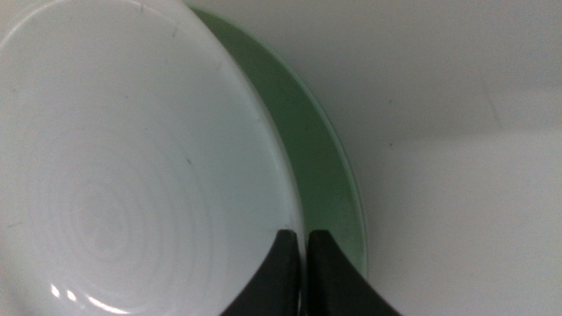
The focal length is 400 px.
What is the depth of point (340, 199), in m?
0.15
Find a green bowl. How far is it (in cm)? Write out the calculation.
Position in the image: (328, 194)
Edges: (243, 31), (365, 271)
Size in pixels = √((365 − 243)² + (271 − 31)²) = 269 px
Physical size ≈ 10.9 cm
Depth = focal length × physical size / size in pixels = 400 × 10.9 / 269 = 16.2 cm
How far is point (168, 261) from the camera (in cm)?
14.2
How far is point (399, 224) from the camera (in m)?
0.14
